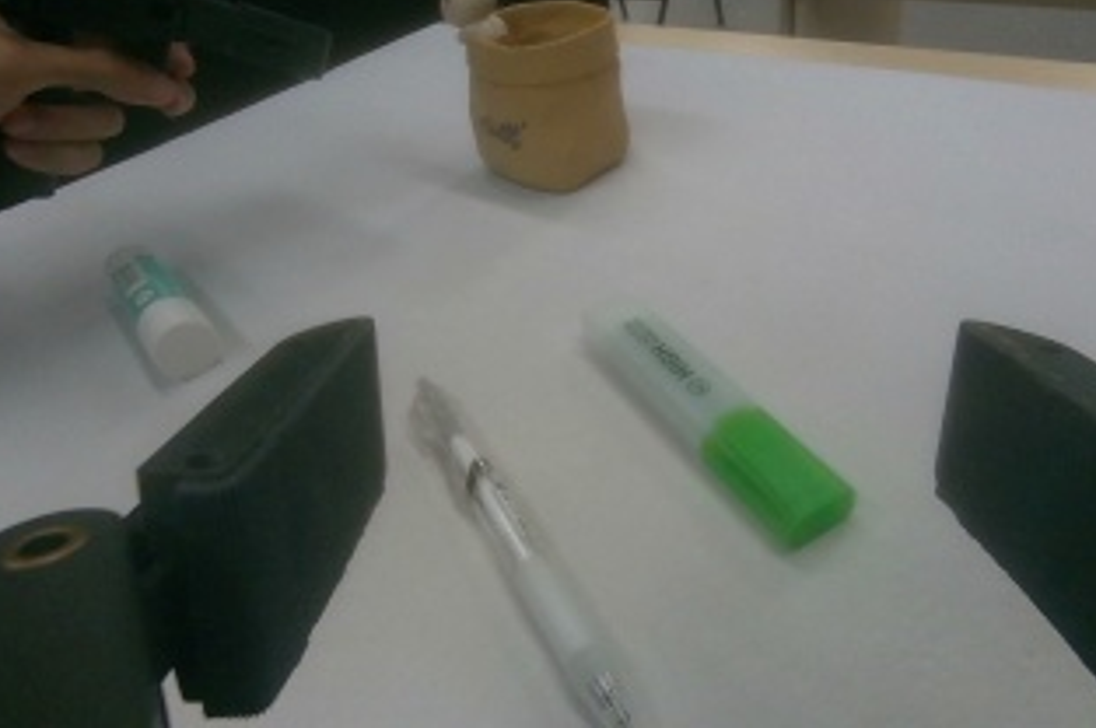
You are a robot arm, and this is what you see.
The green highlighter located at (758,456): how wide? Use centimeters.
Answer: 2.2 cm
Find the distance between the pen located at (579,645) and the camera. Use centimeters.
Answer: 18.7 cm
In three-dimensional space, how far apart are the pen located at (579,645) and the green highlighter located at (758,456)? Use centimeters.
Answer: 7.0 cm
